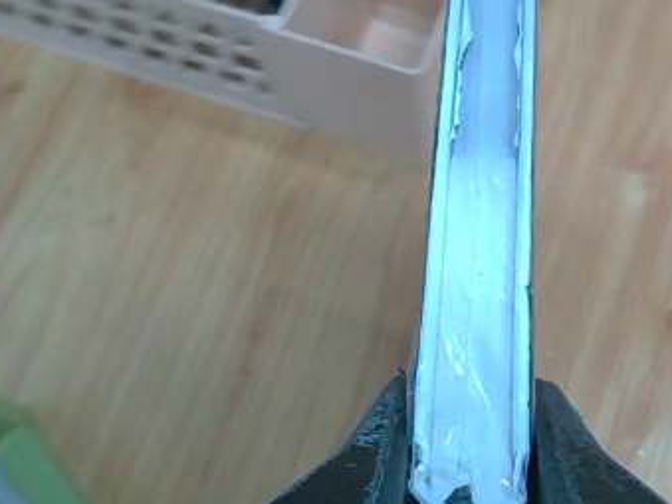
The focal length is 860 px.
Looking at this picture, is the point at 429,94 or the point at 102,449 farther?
the point at 102,449

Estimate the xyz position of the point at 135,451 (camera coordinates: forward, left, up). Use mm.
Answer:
(401, 88, -90)

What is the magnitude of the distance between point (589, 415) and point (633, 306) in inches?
2.19

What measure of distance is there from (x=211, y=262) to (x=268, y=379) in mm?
65

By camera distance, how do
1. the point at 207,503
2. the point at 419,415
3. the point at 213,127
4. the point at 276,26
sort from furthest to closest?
the point at 213,127
the point at 207,503
the point at 276,26
the point at 419,415

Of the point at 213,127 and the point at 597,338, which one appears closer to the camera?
the point at 597,338

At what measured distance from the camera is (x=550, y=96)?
0.427m

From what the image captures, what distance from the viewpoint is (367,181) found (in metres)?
0.428

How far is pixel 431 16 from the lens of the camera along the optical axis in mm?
449

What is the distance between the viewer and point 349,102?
0.391 m

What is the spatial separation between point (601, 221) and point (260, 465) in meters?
0.194

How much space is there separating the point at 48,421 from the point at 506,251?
33.7 centimetres

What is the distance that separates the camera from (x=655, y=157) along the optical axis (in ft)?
1.330

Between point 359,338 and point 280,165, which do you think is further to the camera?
point 280,165

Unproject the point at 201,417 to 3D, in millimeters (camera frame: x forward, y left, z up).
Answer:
(401, 59, -75)

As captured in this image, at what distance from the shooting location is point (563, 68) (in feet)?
1.413

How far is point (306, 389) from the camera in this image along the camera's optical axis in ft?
1.301

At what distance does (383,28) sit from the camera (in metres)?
0.454

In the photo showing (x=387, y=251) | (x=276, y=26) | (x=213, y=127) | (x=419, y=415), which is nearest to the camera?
(x=419, y=415)

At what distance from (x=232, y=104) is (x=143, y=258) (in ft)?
0.294

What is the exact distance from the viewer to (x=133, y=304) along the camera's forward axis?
42.6 centimetres

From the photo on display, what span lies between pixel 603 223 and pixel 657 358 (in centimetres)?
7.0

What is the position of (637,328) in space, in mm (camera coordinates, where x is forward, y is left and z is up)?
(378, -139, -35)
